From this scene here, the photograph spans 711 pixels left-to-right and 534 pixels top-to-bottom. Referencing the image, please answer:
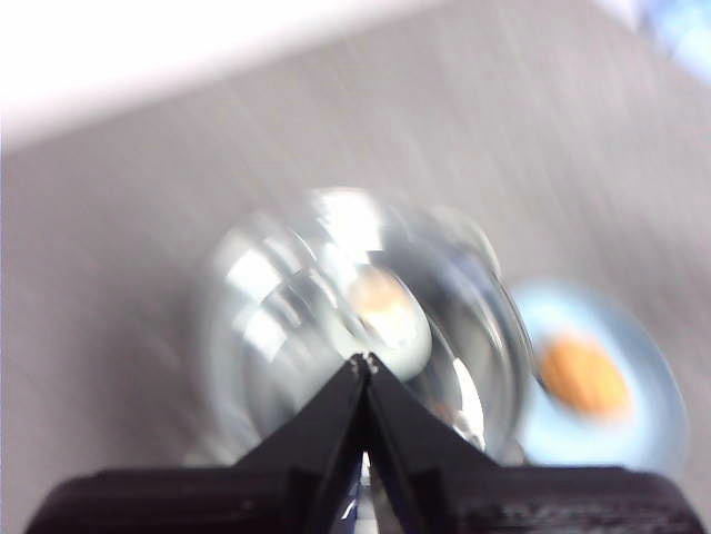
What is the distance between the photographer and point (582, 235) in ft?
2.097

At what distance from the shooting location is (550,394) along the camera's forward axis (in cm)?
51.2

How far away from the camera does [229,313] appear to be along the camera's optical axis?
0.376 metres

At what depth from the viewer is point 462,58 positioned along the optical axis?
31.18 inches

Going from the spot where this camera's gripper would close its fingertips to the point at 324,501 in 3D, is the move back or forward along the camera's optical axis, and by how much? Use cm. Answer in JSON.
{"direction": "back", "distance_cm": 5.5}

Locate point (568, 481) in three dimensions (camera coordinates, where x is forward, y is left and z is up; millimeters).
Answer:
(55, -22, -23)

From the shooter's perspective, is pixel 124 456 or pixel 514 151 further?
pixel 514 151

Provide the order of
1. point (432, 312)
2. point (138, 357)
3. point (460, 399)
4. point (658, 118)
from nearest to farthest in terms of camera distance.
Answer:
point (460, 399)
point (432, 312)
point (138, 357)
point (658, 118)

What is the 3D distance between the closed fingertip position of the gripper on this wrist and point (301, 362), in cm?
26.5

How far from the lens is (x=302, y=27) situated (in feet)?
2.559

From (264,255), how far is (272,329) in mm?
60

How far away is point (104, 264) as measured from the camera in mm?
541

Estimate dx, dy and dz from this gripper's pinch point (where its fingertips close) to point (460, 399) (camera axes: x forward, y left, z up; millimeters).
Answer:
(282, -79, -82)

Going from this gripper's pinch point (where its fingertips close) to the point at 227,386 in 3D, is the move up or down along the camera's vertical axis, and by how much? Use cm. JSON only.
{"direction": "down", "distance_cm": 5.7}

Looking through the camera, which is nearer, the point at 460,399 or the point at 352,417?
the point at 352,417

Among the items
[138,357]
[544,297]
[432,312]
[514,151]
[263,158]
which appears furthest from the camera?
[514,151]

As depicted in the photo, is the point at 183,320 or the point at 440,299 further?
the point at 183,320

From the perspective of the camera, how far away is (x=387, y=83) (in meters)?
0.741

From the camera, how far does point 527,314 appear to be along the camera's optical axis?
56.0 centimetres

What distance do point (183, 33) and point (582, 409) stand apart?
65.5cm

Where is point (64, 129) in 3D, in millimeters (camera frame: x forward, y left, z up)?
(628, 370, 171)

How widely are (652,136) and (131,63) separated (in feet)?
2.419

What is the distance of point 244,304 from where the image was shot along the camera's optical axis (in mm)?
384

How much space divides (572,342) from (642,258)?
18.5 cm

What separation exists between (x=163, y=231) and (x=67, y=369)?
173mm

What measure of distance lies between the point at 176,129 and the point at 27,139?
0.568ft

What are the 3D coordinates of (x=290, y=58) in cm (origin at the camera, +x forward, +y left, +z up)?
(74.0, 10.7, 30.6)
